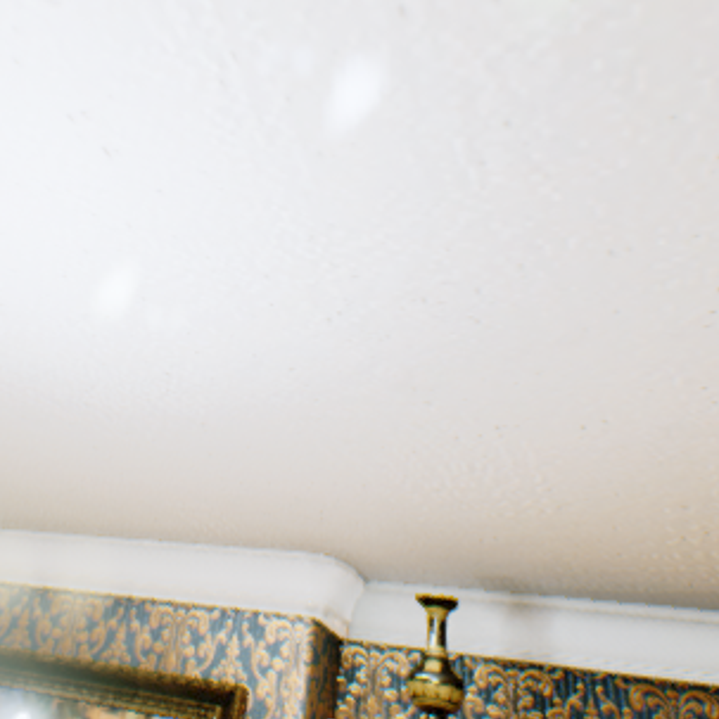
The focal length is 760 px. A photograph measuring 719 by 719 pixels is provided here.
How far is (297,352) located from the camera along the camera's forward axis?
6.12 feet

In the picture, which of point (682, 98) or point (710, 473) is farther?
point (710, 473)

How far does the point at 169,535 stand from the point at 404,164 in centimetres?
258

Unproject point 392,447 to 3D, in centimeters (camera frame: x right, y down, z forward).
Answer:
(7, 23, 229)

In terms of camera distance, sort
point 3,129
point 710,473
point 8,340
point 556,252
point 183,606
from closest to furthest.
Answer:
point 3,129 → point 556,252 → point 8,340 → point 710,473 → point 183,606

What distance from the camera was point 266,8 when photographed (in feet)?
3.25

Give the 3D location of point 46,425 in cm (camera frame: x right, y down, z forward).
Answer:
(-105, 22, 249)

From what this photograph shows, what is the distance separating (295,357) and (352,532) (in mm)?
1303

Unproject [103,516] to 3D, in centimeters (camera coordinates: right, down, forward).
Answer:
(-112, 66, 332)

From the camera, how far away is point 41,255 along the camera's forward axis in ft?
5.22

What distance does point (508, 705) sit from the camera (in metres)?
3.34

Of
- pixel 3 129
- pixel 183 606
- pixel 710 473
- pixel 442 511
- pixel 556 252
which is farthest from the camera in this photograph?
pixel 183 606

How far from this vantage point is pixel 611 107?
44.5 inches

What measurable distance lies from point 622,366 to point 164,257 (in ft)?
3.28

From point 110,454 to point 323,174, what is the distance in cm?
170

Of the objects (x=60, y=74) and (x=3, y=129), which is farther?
(x=3, y=129)

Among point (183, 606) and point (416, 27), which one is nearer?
point (416, 27)

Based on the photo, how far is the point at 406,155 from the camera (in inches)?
48.9

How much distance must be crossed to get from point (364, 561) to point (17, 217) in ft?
7.38

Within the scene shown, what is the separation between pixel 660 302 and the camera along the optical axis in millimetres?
1554

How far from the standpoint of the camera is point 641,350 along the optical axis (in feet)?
5.61

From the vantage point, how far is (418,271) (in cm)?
153

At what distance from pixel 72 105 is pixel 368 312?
77 centimetres
